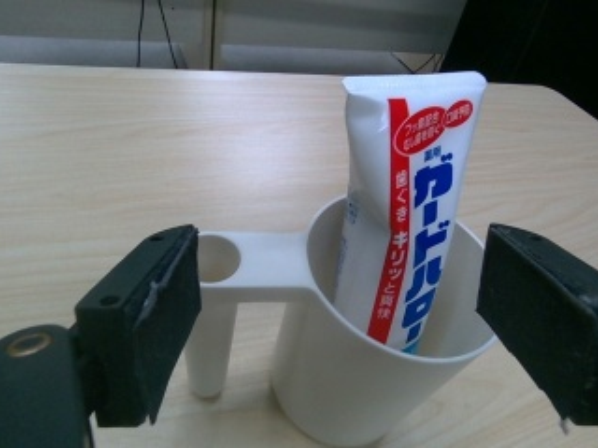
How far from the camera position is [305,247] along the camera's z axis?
0.447 ft

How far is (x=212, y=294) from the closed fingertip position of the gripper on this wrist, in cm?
3.9

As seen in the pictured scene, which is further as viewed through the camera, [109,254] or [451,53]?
[451,53]

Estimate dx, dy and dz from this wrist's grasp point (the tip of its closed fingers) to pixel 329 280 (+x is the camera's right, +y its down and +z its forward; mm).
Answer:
(3, 16, 58)

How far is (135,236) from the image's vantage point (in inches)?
9.85

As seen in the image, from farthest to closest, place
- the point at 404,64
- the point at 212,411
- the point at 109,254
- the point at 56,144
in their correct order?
the point at 404,64 → the point at 56,144 → the point at 109,254 → the point at 212,411

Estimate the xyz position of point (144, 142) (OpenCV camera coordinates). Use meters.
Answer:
(-0.119, -0.063, 0.314)

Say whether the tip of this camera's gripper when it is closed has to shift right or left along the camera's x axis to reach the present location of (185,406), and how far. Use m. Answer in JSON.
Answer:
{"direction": "left", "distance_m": 0.063}

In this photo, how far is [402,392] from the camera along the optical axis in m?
0.138

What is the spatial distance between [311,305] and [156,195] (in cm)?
18.5

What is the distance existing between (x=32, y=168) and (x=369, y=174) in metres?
0.252

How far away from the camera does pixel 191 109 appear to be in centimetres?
35.9

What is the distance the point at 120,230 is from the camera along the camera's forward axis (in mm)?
251

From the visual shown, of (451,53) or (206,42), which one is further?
(451,53)

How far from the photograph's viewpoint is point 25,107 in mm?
318

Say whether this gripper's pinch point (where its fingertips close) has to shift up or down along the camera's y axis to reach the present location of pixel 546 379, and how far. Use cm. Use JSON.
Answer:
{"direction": "down", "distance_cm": 2.1}

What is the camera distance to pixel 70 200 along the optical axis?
26.0 centimetres

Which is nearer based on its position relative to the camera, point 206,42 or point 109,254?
point 109,254

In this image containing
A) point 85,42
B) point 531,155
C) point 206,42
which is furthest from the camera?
point 206,42

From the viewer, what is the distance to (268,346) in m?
0.215

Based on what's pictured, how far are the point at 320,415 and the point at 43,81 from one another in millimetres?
352

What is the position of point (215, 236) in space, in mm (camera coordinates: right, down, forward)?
(-27, 4, 133)

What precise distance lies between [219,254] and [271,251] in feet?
0.059

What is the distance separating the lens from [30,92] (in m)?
0.331

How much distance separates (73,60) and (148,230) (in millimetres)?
1241

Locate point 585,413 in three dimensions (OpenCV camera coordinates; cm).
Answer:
(4.8, 3.1, 6.6)

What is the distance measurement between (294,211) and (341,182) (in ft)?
0.186
